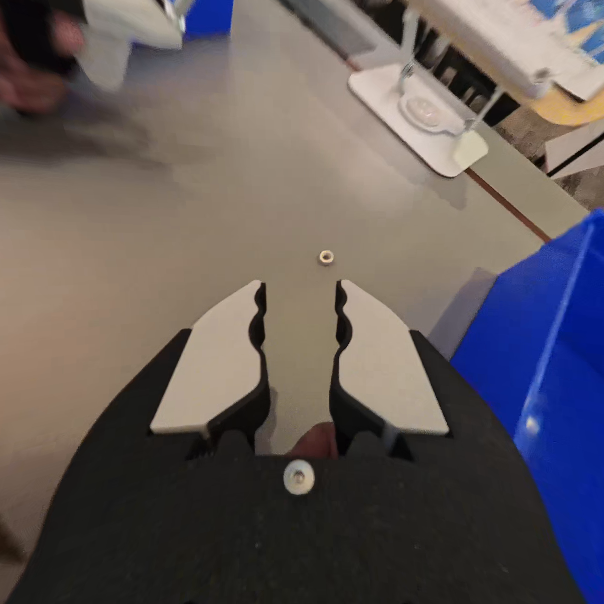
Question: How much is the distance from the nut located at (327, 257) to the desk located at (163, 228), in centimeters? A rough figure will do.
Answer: 15 centimeters

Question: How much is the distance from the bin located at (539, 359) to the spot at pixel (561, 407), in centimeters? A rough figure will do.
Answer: 19 centimeters

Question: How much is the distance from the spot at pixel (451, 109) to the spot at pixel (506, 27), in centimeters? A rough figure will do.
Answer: 22 centimeters

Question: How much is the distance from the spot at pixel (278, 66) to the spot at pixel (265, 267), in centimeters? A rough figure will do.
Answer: 32 centimeters

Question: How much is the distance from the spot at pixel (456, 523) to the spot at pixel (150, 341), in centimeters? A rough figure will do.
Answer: 20 centimeters

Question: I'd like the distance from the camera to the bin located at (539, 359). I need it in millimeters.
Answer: 145 millimeters

